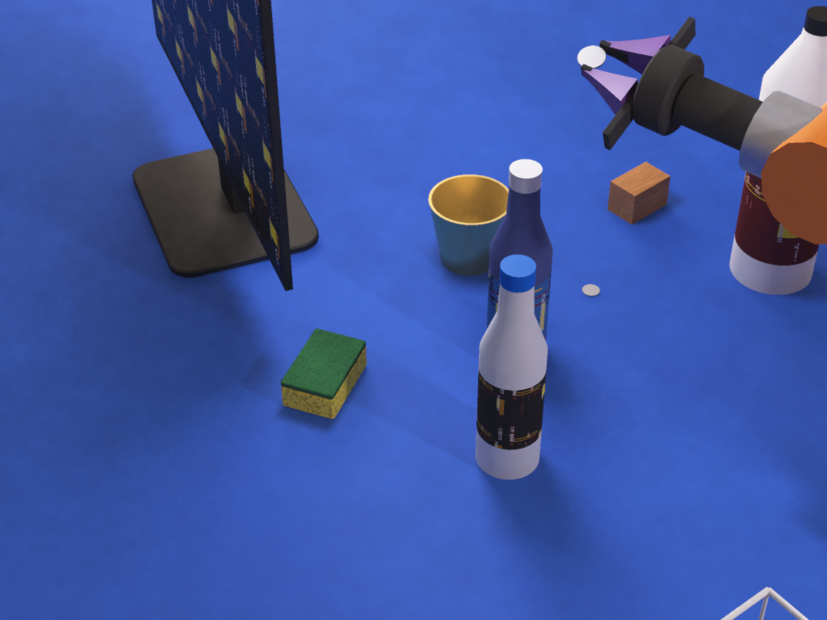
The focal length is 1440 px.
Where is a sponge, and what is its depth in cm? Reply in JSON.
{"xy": [324, 373], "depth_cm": 139.8}
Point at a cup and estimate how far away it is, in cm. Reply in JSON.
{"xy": [467, 207], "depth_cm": 158.2}
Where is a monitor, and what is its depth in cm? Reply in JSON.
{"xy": [241, 137], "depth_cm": 142.6}
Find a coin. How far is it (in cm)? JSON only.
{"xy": [590, 290], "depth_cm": 153.8}
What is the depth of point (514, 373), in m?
1.248
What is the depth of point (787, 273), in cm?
151.5
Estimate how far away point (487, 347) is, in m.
1.253
